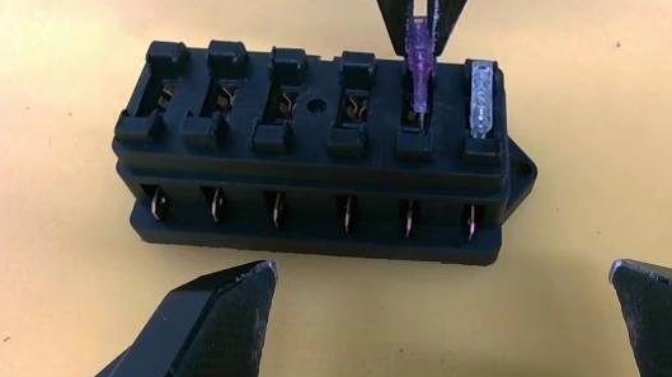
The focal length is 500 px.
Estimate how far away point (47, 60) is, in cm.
15.7
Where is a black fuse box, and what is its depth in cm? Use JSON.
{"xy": [283, 149], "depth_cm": 10.7}
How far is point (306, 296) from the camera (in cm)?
12.2
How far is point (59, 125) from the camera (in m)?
0.145
